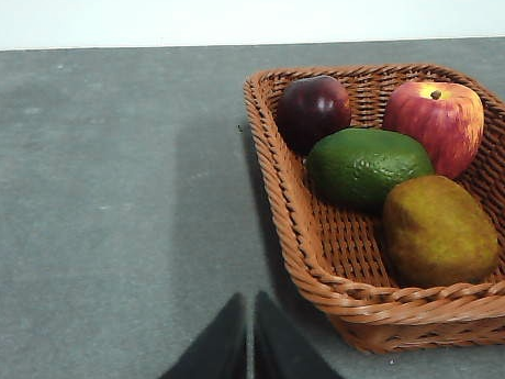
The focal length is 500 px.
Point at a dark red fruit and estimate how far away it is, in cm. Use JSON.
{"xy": [312, 110], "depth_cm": 38.1}
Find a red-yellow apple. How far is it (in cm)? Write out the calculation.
Pixel: (436, 122)
Edge pixels: (401, 85), (476, 151)
Apparent size = √((476 - 401)² + (151 - 85)²) = 100 px
True size ≈ 7.0 cm
Depth = focal length × true size / apparent size = 500 × 7.0 / 100 = 35.0 cm
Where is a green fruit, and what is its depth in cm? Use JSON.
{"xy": [366, 164], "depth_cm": 31.5}
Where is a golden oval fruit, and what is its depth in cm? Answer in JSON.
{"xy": [438, 232], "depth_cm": 26.1}
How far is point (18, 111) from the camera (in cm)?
50.8
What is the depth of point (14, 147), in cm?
44.1
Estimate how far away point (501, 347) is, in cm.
26.4
